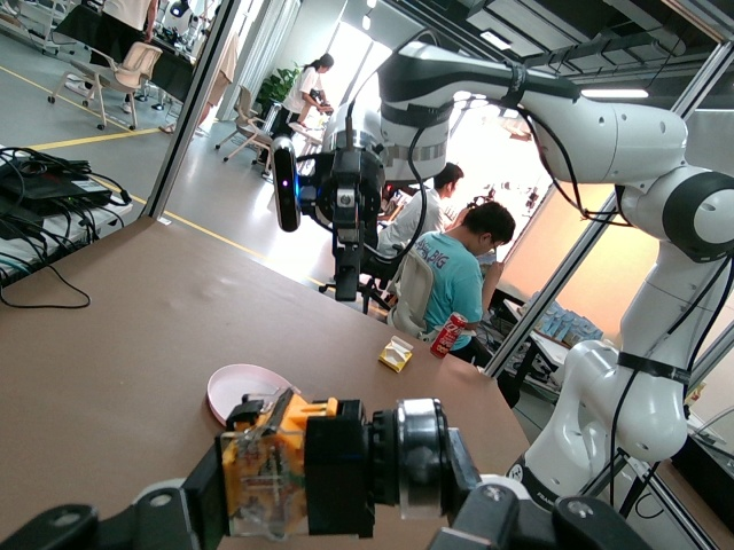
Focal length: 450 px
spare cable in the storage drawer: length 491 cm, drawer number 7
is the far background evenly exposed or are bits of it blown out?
blown out near the windows
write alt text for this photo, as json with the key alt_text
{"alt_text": "a white robot arm over a brown table with a pale plate and a red can, with people working in the background"}
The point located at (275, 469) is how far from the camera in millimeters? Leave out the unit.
125
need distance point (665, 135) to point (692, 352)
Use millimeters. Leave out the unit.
332
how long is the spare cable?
491 cm
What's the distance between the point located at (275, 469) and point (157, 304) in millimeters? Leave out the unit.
915
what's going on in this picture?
a white robot arm reaches over a brown table with a plate, a red can and a small yellow and white item on it, while people sit and stand in the workspace behind.
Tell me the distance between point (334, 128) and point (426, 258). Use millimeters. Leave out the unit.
1654
